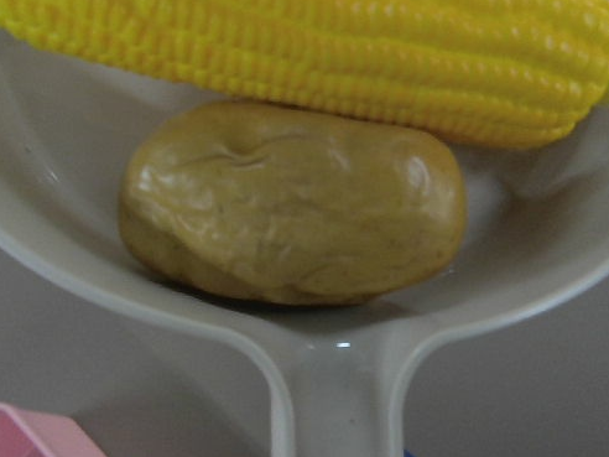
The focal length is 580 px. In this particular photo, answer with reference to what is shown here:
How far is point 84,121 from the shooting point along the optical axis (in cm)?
16.2

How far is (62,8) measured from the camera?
0.119m

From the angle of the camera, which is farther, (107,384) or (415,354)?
(107,384)

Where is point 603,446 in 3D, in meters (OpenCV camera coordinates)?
(0.234, 0.171, 0.447)

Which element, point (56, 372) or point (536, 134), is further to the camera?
point (56, 372)

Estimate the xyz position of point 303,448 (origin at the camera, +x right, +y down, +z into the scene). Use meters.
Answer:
(0.000, 0.047, 0.120)

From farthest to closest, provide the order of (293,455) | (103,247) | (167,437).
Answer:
1. (167,437)
2. (103,247)
3. (293,455)

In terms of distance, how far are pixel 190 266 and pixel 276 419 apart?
0.040 metres

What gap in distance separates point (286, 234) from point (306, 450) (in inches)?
1.82

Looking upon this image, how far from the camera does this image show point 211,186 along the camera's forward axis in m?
0.128

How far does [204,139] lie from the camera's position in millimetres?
132

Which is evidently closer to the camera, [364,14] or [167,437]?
[364,14]

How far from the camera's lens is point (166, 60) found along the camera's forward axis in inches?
4.96

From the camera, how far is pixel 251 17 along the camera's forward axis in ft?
0.404

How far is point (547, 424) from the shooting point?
0.456 metres

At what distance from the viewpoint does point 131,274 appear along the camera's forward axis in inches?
5.30

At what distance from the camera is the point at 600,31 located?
139 mm

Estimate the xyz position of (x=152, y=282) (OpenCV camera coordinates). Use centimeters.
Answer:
(-3.6, 1.3, 13.5)

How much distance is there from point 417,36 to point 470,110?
23mm

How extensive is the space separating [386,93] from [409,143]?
0.041ft

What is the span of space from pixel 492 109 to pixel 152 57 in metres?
0.079

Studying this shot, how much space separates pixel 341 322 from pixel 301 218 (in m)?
0.028

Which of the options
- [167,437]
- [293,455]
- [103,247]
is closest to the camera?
[293,455]
